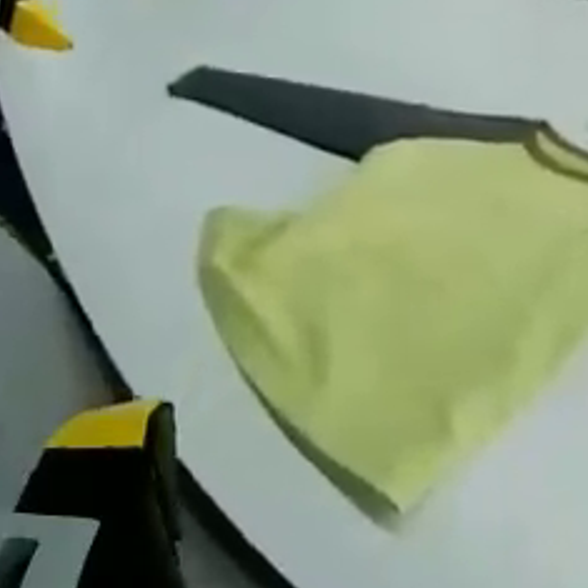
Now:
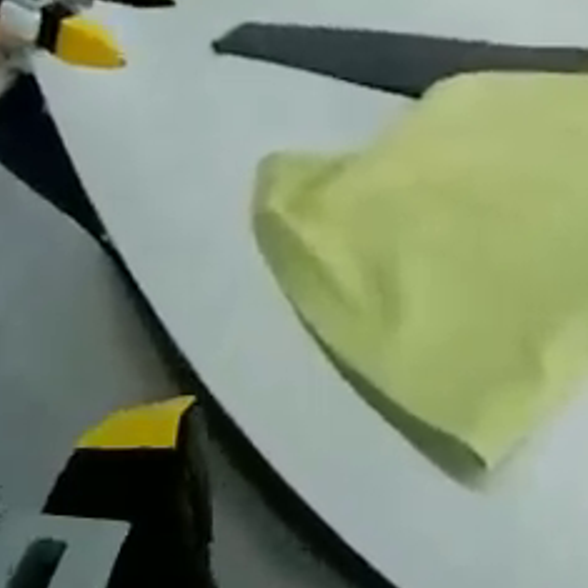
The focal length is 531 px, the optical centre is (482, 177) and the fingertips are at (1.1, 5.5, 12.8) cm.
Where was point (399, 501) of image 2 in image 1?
[323, 537]
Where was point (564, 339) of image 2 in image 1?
[473, 403]
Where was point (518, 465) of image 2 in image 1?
[428, 512]
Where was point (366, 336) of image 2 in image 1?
[297, 390]
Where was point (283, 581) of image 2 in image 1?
out of view
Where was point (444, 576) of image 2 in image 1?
out of view
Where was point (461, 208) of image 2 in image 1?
[391, 273]
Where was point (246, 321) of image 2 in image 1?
[190, 367]
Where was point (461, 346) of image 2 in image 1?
[381, 404]
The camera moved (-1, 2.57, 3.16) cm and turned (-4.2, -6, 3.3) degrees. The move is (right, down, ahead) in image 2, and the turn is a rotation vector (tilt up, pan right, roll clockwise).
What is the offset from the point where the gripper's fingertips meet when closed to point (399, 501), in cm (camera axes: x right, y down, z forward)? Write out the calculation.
Same point in image 1: (323, 537)
Lens distortion: too large to triangulate
Estimated depth ≈ 21.9 cm
Right of the camera ≈ -4.0 cm
Down from the camera ≈ 15.6 cm
From the fingertips = (right, down, depth) - fingertips = (-4.0, 15.6, 21.9) - (1.1, 5.5, 12.8) = (-5.1, 10.1, 9.1) cm
Would closing now pinch that exact spot? no
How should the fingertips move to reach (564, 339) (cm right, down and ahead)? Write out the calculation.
Same point in image 1: (473, 403)
Lens distortion: too large to triangulate
Estimated depth ≈ 29.6 cm
Right of the camera ≈ 4.7 cm
Down from the camera ≈ 9.4 cm
From the fingertips = (right, down, depth) - fingertips = (4.7, 9.4, 29.6) - (1.1, 5.5, 12.8) = (3.6, 3.9, 16.8) cm
Would closing now pinch that exact spot? no
